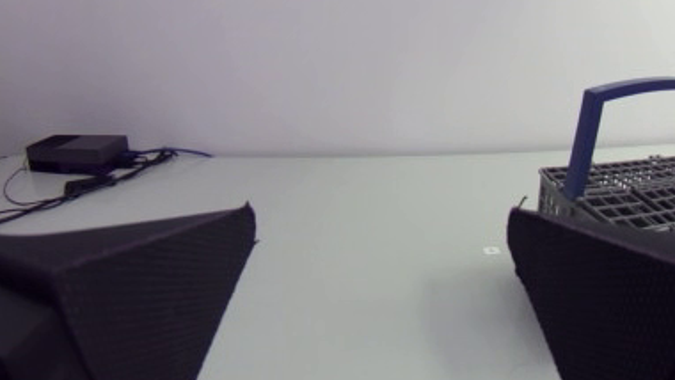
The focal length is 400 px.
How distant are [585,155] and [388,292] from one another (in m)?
0.23

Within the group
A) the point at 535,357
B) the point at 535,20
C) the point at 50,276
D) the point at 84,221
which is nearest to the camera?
the point at 50,276

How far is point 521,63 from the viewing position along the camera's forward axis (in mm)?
718

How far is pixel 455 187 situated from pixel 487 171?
0.10m

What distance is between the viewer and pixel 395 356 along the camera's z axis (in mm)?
311

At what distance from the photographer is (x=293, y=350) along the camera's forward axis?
323mm

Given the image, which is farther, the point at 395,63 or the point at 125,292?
the point at 395,63

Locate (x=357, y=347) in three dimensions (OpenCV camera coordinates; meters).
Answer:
(0.014, 0.135, 0.325)

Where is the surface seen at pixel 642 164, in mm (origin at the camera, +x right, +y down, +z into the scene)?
(310, -12, 328)

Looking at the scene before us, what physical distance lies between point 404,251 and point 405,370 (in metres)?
0.19

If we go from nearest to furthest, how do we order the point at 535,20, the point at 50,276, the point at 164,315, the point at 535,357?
the point at 50,276 → the point at 164,315 → the point at 535,357 → the point at 535,20

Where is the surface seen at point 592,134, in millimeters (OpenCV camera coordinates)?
(190, -35, 256)

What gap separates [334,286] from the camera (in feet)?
1.34

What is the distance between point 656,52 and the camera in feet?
2.21

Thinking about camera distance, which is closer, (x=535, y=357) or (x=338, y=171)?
(x=535, y=357)

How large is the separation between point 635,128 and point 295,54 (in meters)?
0.79

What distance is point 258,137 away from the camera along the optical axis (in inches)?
32.27

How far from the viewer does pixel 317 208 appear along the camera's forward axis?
588mm

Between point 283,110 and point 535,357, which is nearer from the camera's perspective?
point 535,357

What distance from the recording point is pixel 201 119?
0.81 meters

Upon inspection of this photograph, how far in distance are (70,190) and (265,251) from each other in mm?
429

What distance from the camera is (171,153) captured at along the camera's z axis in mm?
815

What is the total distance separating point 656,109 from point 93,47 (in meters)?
1.34
